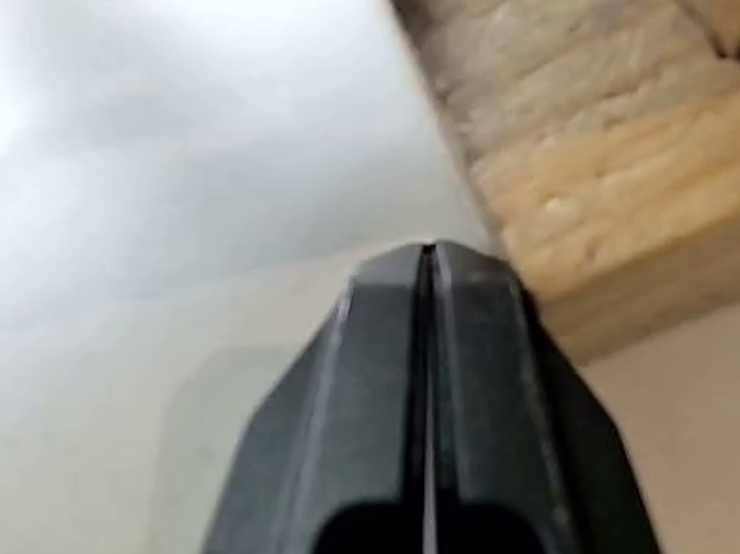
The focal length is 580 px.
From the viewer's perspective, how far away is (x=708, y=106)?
77 mm

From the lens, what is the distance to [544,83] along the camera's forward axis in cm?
8.6

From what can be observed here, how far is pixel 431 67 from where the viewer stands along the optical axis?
0.300 ft

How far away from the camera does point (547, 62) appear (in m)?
0.09

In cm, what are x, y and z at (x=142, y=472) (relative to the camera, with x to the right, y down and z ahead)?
(-4.2, 3.6, 11.5)

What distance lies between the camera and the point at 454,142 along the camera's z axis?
8.6 cm

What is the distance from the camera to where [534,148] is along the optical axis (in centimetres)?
8.2

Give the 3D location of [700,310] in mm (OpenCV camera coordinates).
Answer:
(57, 6, 97)

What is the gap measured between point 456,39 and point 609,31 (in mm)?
24

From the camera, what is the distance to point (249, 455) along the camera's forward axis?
0.06 m

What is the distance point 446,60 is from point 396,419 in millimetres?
59

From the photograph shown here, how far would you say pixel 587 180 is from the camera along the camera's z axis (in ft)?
0.26

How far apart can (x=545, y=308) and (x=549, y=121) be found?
0.03 meters

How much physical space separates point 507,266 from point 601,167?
1.9 cm

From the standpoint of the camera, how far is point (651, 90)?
80 mm

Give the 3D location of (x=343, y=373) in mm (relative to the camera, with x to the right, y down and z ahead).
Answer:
(-3, 11, 66)
